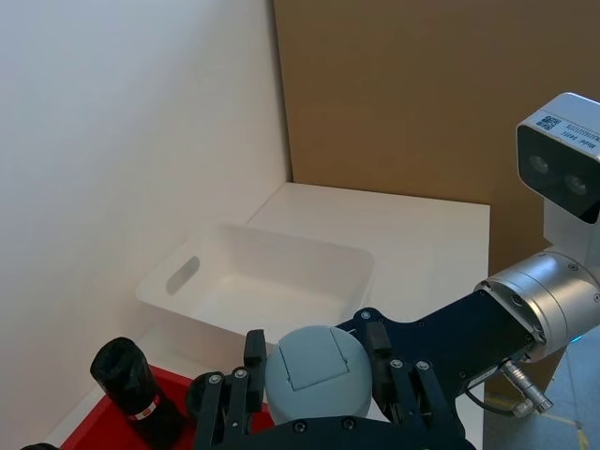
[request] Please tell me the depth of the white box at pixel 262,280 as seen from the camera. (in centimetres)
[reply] 65 cm
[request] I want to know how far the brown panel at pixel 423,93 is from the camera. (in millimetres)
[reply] 733 mm
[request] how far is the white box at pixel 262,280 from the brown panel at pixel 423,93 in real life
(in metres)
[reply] 0.48 m
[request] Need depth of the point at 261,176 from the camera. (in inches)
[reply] 34 in
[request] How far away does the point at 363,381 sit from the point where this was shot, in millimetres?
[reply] 170 mm
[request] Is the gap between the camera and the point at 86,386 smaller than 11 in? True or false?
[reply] false
